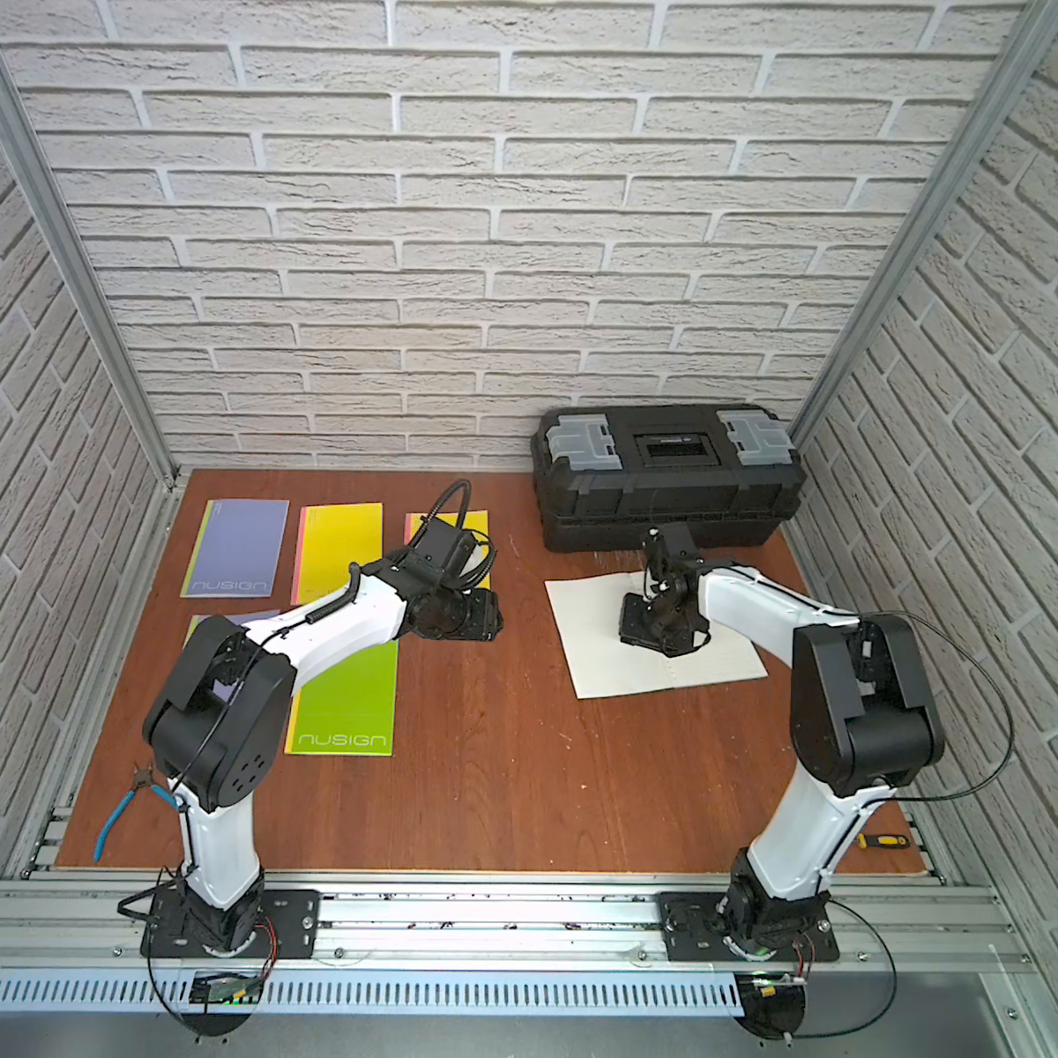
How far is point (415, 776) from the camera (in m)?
0.870
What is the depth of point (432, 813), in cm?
84.3
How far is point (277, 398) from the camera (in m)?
1.146
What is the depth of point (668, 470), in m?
0.998
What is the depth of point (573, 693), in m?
0.947
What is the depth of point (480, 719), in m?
0.923
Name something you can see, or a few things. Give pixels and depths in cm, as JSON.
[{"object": "aluminium mounting rail", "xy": [933, 923], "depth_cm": 77.6}, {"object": "black plastic toolbox", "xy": [607, 476], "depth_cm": 99.5}]
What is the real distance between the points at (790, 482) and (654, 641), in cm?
36.3
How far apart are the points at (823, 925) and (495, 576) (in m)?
0.626
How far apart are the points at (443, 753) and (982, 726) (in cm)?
68.2
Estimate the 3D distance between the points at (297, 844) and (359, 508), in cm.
58.4
